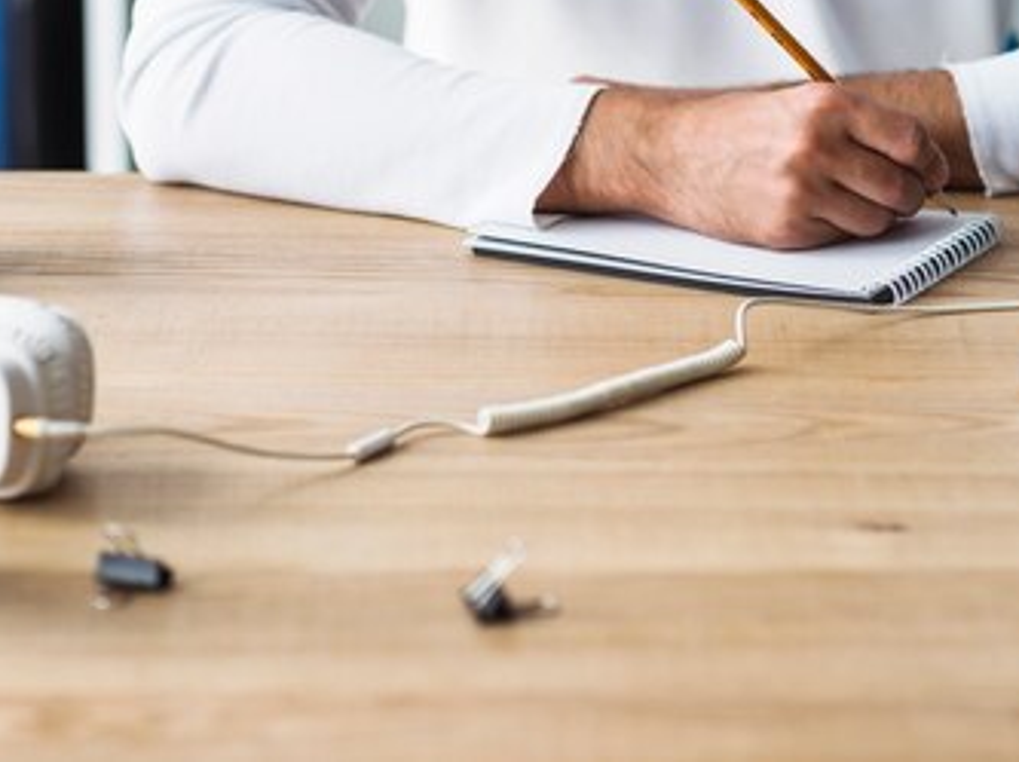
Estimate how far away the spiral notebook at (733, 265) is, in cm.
136.9
